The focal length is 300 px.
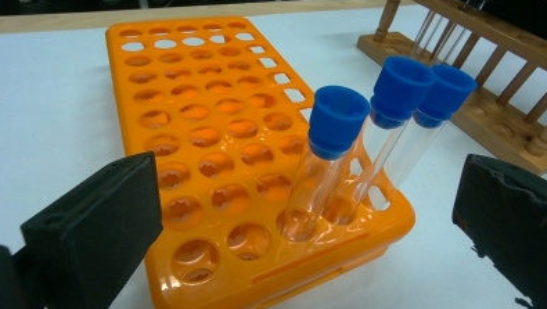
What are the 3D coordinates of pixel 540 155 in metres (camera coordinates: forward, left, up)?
(0.245, -0.223, -0.001)

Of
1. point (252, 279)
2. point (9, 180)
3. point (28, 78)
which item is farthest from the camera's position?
point (28, 78)

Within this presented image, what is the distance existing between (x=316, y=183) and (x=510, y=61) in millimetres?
457

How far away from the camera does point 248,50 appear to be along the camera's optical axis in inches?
9.75

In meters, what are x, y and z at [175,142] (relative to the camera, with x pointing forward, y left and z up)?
(0.164, 0.053, 0.007)

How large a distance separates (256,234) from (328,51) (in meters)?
0.29

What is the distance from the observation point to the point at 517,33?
24.2 centimetres

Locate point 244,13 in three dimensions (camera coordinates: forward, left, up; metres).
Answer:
(0.469, 0.045, 0.221)

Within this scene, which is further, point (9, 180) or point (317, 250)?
point (9, 180)

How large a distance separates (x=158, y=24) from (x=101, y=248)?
24.4 cm

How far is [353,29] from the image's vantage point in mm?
423

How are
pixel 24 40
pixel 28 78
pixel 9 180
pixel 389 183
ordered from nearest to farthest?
pixel 389 183, pixel 9 180, pixel 28 78, pixel 24 40

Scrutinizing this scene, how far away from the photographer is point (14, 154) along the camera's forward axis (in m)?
0.20

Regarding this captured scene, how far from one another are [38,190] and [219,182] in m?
0.13

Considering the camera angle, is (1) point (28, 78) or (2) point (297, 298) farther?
(1) point (28, 78)

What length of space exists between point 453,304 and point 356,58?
0.28 m

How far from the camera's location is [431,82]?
88 millimetres

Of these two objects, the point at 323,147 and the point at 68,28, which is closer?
the point at 323,147

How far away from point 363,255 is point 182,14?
428 millimetres

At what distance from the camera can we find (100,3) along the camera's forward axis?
139.8cm

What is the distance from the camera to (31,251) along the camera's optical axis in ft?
0.17

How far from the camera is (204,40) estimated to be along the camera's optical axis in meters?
0.25

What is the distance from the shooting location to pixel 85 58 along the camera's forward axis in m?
0.29
